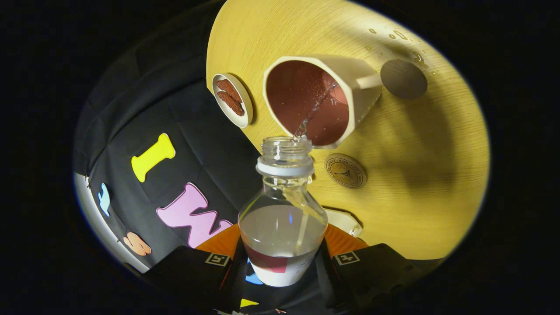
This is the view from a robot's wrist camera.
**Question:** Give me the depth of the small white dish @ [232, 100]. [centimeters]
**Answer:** In camera coordinates, the small white dish @ [232, 100] has a depth of 37.3 cm.

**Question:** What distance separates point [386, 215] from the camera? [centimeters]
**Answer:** In camera coordinates, point [386, 215] has a depth of 28.1 cm.

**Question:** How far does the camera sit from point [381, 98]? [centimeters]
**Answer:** The photo places point [381, 98] at a depth of 13.5 cm.

